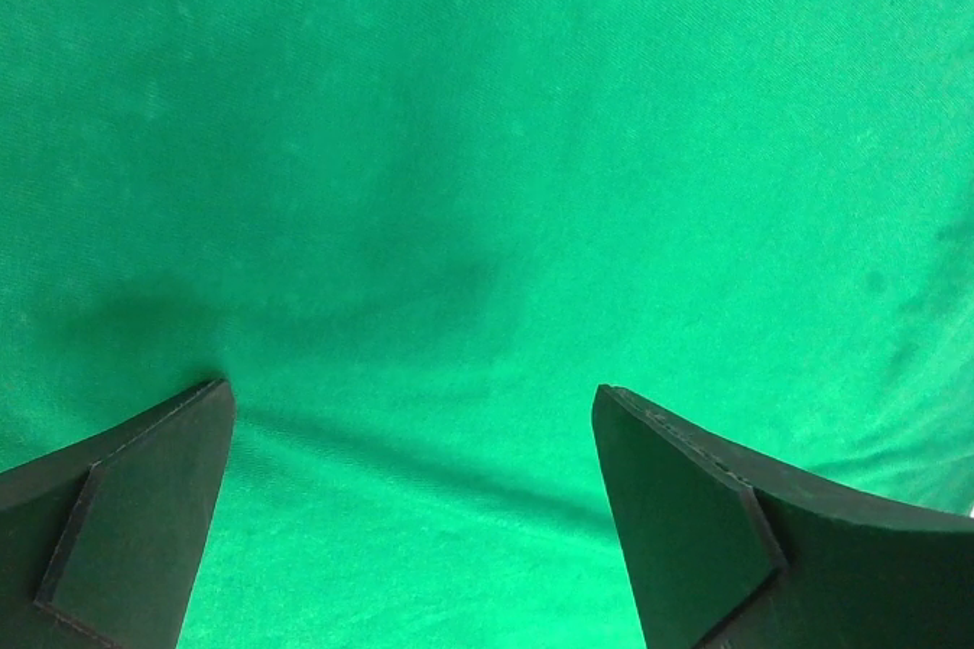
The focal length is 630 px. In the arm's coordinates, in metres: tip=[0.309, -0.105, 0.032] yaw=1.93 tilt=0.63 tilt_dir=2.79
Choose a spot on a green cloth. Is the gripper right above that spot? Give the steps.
Green cloth: pixel (432, 197)
Spot straight below the gripper: (376, 359)
Gap right in the image ≈ 0.015 m
Gap up in the image ≈ 0.042 m
Image right, in the arm's axes = (cos(yaw), sin(yaw)) = (cos(1.93), sin(1.93)) = (-0.352, 0.936)
Image up, in the arm's axes = (-sin(yaw), cos(yaw)) = (-0.936, -0.352)
Move = gap right × image right + gap up × image up = 0.015 × (-0.352, 0.936) + 0.042 × (-0.936, -0.352) = (-0.045, -0.001) m
Target = tip + move = (0.309, -0.105) + (-0.045, -0.001) = (0.264, -0.106) m
Distance to move = √((-0.045)² + (-0.001)²) = 0.045 m
Lined up (within 0.02 m)? 0.045 ≥ 0.02, so no
